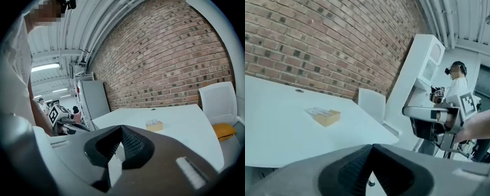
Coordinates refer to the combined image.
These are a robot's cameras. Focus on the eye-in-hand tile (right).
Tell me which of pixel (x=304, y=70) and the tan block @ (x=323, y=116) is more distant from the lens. Of pixel (x=304, y=70) and the tan block @ (x=323, y=116), the one sitting further away is pixel (x=304, y=70).
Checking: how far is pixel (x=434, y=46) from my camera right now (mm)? Pixel (x=434, y=46) sits 1051 millimetres from the camera.
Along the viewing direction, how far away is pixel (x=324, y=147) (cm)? Measured from the camera, pixel (x=324, y=147) is 26.4 centimetres away.
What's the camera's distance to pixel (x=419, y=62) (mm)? Pixel (x=419, y=62) lies at roughly 1039 millimetres from the camera.
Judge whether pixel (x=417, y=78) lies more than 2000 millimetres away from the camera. No.
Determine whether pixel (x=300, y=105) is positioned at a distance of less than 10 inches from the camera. No.
